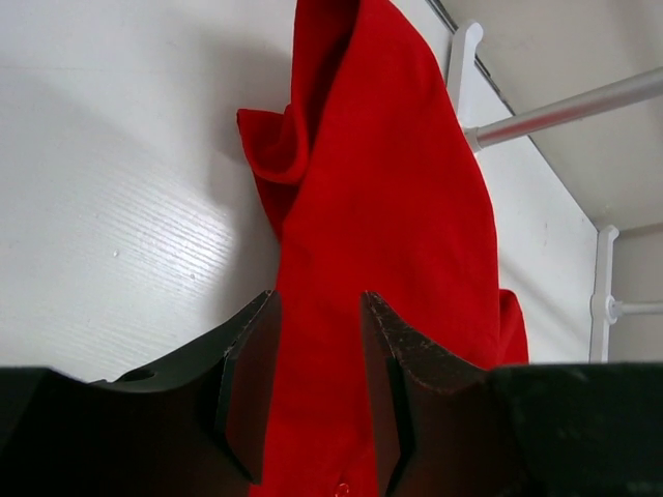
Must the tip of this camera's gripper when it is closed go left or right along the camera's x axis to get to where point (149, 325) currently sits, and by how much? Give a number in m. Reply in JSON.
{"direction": "left", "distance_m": 0.108}

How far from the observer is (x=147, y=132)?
0.858 feet

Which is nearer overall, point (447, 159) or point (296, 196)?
point (296, 196)

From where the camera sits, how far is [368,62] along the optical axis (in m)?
0.254

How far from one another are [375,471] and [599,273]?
0.685m

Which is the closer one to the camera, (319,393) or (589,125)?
(319,393)

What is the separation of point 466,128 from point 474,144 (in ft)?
0.078

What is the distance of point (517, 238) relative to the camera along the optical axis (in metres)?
0.592

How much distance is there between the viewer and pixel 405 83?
0.275m

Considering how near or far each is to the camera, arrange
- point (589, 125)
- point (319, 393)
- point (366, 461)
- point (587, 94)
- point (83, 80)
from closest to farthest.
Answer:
point (83, 80), point (319, 393), point (366, 461), point (587, 94), point (589, 125)

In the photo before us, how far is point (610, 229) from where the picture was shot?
0.829 metres

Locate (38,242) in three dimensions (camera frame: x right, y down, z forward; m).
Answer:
(-0.159, -0.006, 0.216)

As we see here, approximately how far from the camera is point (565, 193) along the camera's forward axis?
29.11 inches

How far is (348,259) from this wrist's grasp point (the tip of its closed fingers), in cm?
13.0

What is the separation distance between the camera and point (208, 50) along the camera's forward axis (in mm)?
297

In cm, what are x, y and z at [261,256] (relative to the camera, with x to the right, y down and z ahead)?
(-5.5, 0.1, 30.5)

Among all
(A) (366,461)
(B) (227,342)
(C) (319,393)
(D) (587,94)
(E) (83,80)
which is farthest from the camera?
(D) (587,94)

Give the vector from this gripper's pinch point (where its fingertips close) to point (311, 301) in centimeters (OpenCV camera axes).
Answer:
(-0.9, 1.5, 12.0)

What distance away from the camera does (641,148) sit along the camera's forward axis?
2.222ft

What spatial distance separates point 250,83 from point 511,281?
0.434 metres

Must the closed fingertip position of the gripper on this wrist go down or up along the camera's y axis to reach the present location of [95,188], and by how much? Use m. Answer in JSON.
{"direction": "up", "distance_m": 0.055}

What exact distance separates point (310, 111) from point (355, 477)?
0.283 m

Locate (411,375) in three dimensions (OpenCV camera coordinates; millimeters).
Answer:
(14, 21, 71)

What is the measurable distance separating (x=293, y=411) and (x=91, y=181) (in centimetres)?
20.0

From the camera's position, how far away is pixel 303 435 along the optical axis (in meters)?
0.294

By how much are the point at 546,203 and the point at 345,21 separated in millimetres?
559
